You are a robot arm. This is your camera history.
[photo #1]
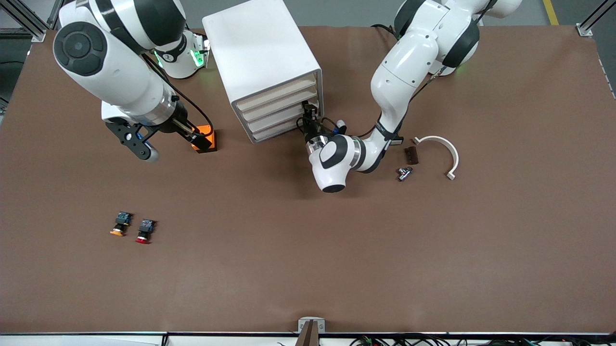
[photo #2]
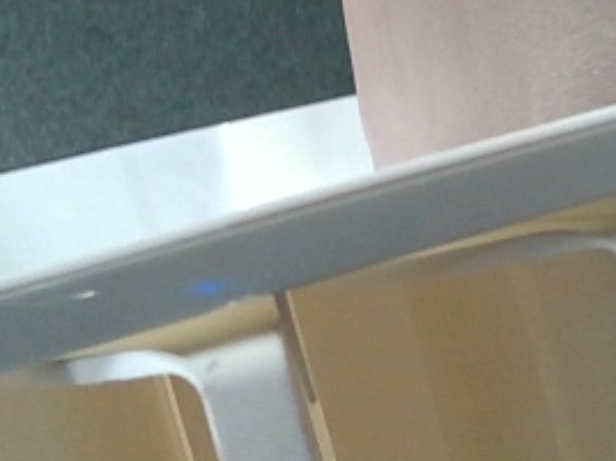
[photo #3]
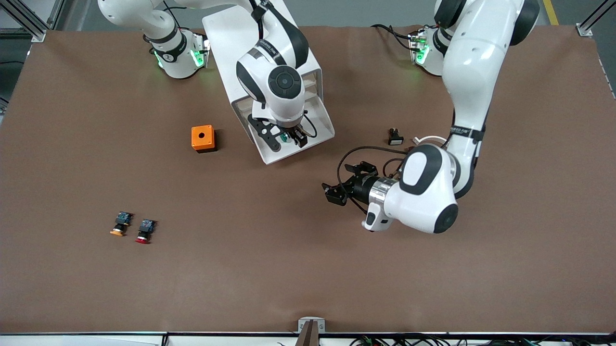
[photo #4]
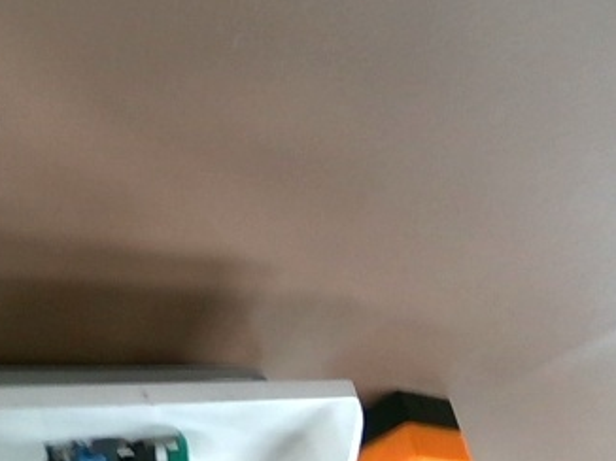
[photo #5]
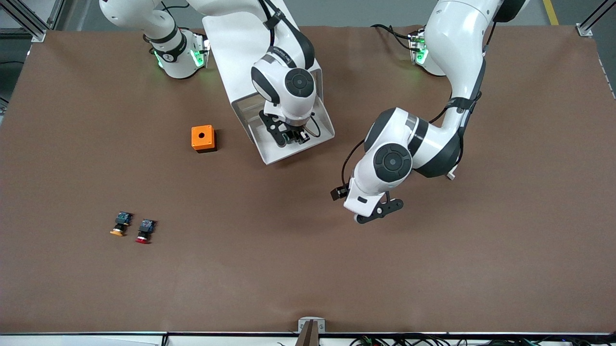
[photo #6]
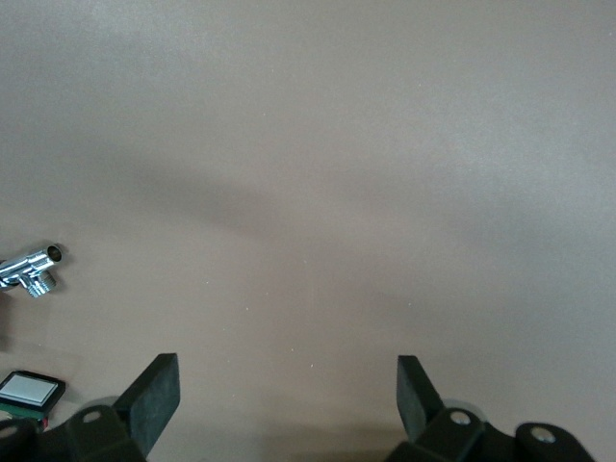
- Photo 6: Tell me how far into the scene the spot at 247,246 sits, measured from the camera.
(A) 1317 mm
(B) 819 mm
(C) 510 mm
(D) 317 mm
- (D)
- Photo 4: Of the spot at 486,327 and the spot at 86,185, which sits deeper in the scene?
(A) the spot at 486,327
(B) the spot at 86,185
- (A)
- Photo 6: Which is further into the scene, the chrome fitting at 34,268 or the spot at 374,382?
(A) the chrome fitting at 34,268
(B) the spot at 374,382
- (B)
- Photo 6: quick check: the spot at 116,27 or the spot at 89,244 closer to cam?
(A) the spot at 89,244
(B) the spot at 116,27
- (B)
